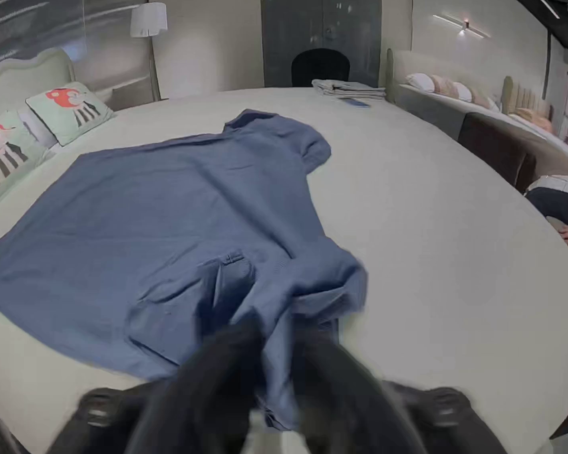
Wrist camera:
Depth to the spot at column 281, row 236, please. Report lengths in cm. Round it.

20 cm

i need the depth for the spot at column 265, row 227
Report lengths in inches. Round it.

8 in

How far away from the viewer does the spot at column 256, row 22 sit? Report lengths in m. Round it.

1.85 m

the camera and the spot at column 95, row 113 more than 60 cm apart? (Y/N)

Y

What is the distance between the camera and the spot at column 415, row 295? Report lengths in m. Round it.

0.17 m

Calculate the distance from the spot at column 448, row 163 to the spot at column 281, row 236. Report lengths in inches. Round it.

16 in

